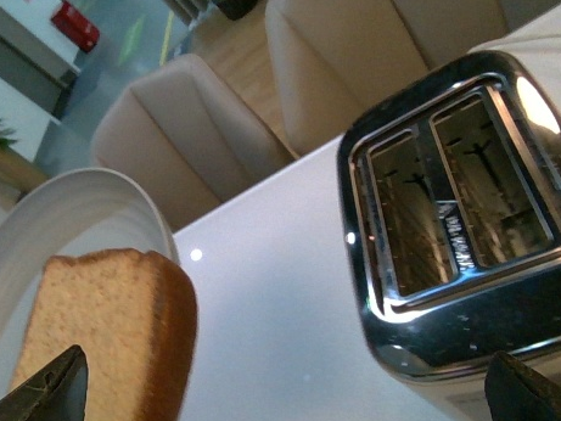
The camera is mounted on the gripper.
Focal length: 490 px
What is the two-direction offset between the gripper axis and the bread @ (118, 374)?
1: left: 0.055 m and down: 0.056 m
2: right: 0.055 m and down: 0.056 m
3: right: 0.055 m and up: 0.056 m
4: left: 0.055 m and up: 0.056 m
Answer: 1
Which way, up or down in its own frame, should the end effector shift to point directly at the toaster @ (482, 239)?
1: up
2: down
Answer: 2
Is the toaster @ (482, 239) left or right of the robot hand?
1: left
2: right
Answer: 2
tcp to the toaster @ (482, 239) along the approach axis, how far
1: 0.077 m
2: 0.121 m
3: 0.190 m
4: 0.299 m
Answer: 3
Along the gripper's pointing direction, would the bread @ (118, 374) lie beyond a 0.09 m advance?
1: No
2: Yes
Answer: 1
